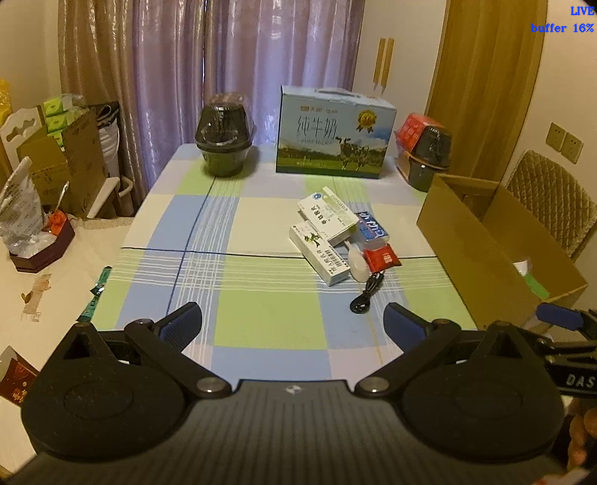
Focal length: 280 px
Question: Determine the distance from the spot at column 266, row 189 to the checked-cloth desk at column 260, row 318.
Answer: approximately 32.6 centimeters

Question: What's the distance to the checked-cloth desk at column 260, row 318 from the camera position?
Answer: approximately 36.5 centimeters

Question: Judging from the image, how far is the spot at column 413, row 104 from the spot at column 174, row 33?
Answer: approximately 123.2 centimeters

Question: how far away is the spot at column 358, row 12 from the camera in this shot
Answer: approximately 108.1 centimeters

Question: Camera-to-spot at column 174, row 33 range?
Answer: approximately 107.1 centimeters

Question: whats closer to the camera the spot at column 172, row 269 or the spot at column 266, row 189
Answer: the spot at column 172, row 269

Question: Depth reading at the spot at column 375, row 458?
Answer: approximately 3.8 centimeters

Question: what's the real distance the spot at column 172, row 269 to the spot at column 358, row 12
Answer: approximately 150.2 centimeters

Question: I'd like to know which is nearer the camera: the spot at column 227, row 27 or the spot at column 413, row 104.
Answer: the spot at column 413, row 104

